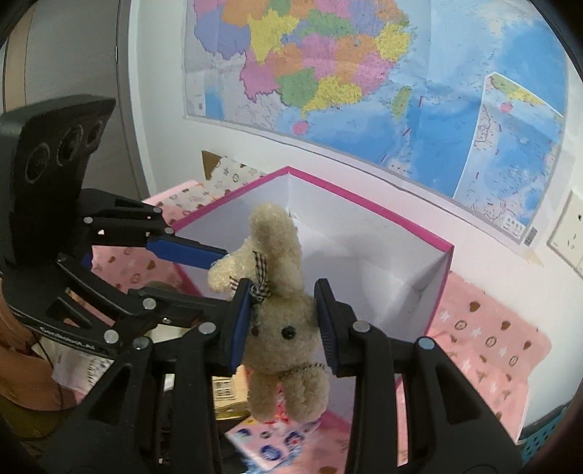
> Where in the image do you see a toy rabbit, and how far from the camera (in millimeters)?
(280,328), 103 millimetres
> distance the pink box at pixel (364,218) and pixel (243,420)
(in millimeters) Number only.
295
